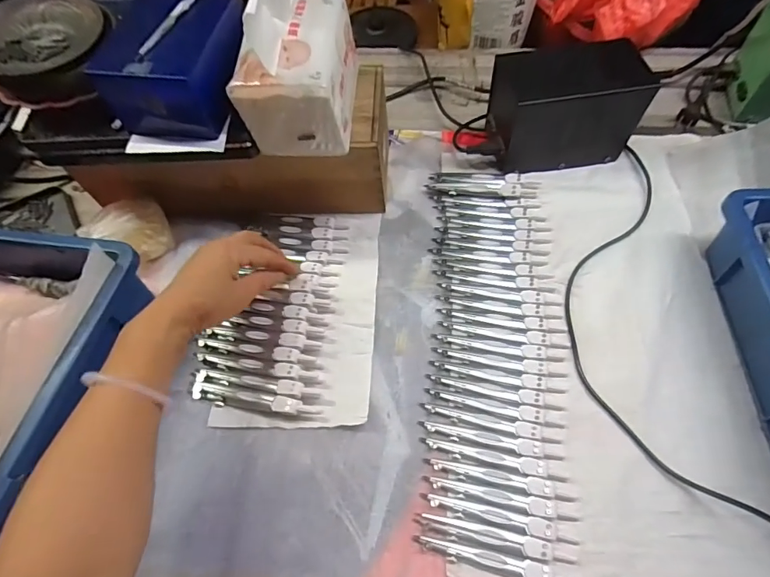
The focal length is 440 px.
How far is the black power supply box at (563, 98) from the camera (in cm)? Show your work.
Edges: (489, 89), (659, 89)
Real span: about 20.2 cm
Apparent span = 659 - 489 = 170 px
Depth = focal length * real span / apparent span = 440 * 20.2 / 170 = 52.3 cm
